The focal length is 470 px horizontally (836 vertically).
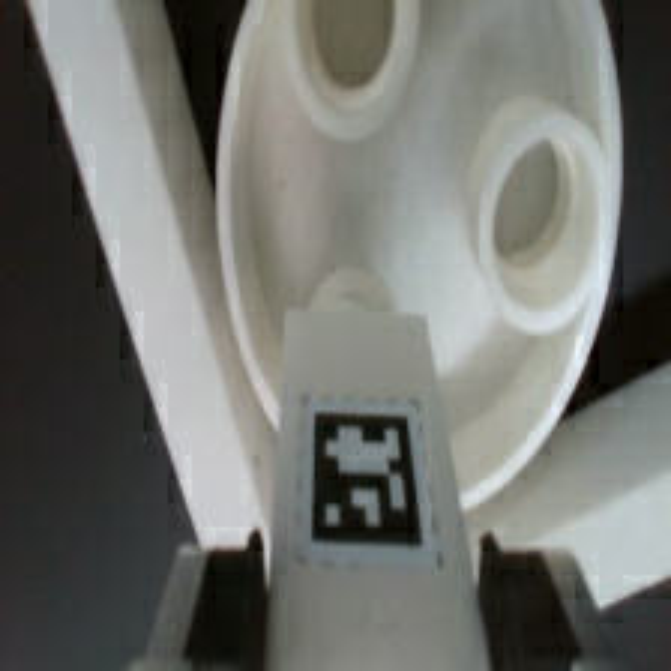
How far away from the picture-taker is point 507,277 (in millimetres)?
131

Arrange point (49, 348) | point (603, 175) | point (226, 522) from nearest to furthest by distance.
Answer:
point (603, 175) < point (226, 522) < point (49, 348)

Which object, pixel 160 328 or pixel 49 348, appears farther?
pixel 49 348

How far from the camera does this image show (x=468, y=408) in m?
0.153

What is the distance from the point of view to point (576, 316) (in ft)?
0.429

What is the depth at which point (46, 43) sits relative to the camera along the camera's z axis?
0.371 ft

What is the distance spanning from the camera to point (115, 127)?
0.118 meters

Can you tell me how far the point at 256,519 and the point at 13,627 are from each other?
0.124m

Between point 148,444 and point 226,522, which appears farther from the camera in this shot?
point 148,444

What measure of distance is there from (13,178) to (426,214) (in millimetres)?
132

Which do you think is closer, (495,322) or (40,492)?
(495,322)

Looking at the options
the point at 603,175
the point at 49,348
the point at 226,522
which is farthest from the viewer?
the point at 49,348

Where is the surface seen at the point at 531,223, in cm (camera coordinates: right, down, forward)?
(5.7, -1.8, 14.2)

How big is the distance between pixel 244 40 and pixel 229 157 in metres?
0.017

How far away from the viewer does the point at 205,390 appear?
0.440 ft

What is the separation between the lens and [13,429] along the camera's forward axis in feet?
0.563

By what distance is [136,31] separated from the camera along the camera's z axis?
12.1 cm

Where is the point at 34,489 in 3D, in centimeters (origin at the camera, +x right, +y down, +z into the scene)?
(-11.4, 3.4, 17.7)

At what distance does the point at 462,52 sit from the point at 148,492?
13.8 cm

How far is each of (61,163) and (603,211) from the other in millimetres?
158

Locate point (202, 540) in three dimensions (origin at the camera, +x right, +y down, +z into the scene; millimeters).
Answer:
(-41, 36, 142)

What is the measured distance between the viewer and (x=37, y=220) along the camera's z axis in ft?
0.508

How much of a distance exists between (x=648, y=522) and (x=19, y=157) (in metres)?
0.200
